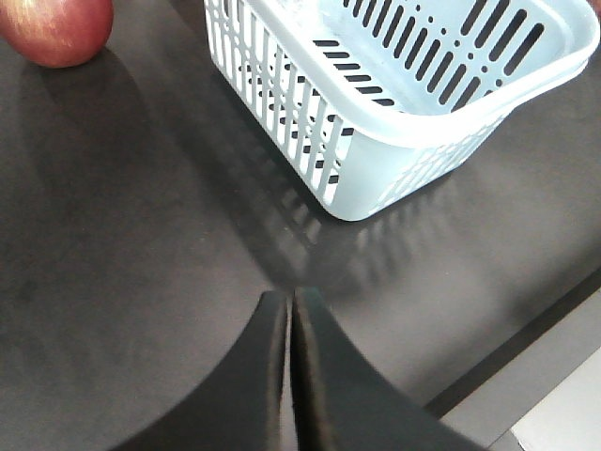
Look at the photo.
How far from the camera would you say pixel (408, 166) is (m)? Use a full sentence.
In camera coordinates, pixel (408, 166) has a depth of 0.297m.
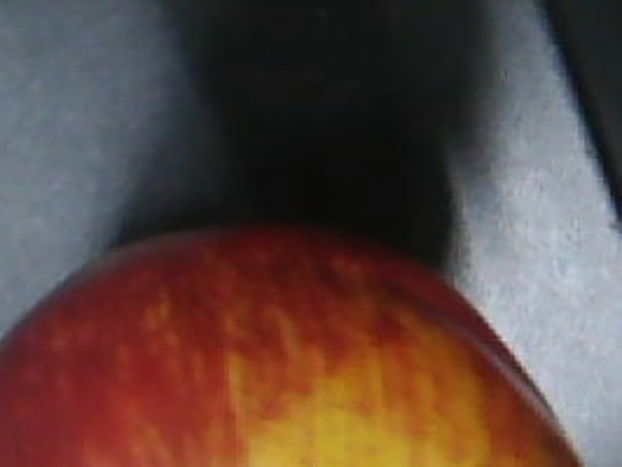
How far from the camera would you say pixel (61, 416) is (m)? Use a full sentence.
In camera coordinates, pixel (61, 416) has a depth of 0.111m.
